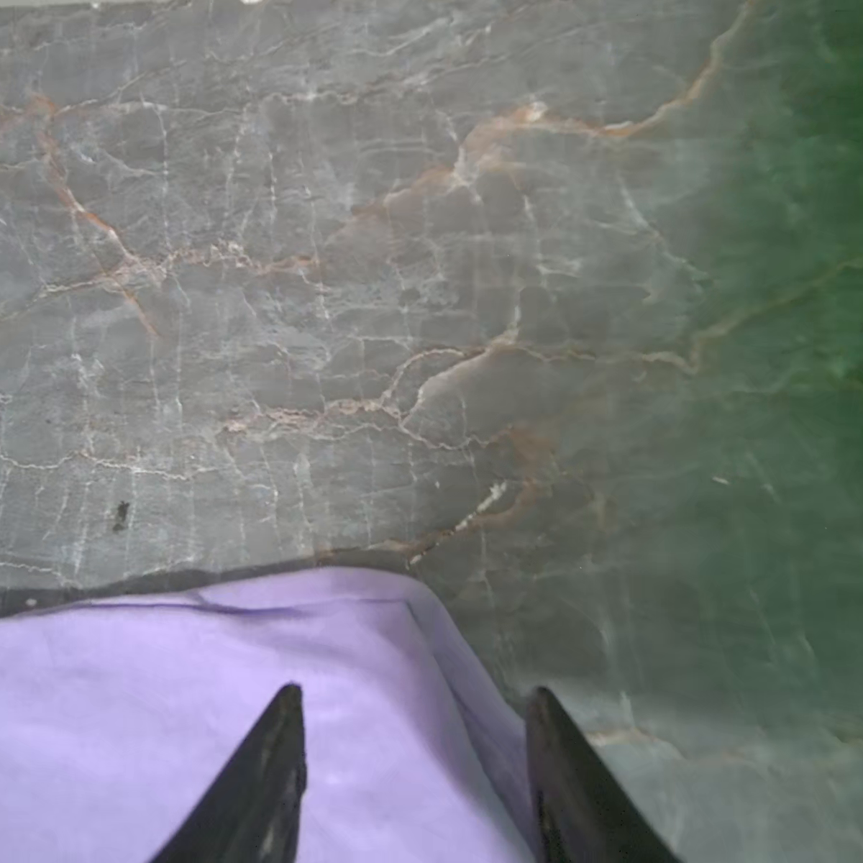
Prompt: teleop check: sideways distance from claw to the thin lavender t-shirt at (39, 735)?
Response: left: 10.9 centimetres

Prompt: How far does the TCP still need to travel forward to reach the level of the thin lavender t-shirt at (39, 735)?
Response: 2.9 centimetres

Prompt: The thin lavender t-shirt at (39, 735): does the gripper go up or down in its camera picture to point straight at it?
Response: down

